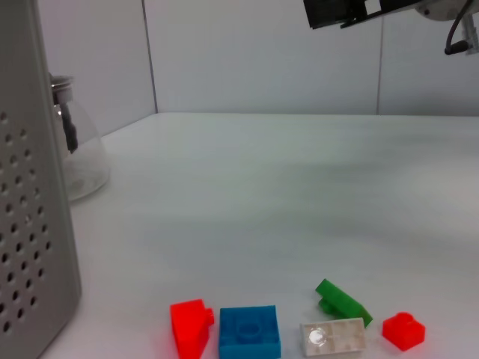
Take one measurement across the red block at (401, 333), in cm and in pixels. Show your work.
Real size ≈ 1.7 cm
Edges: (393, 343), (414, 318)
Size in pixels = √((414 - 393)² + (343 - 318)²) = 33 px
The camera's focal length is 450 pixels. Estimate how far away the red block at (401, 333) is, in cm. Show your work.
Distance = focal length · real size / size in pixels = 450 · 1.7 / 33 = 23.2 cm
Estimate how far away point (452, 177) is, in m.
0.46
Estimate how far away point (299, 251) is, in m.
0.34
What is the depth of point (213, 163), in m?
0.55
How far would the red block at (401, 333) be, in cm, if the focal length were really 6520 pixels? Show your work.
Distance = focal length · real size / size in pixels = 6520 · 1.7 / 33 = 335.9 cm
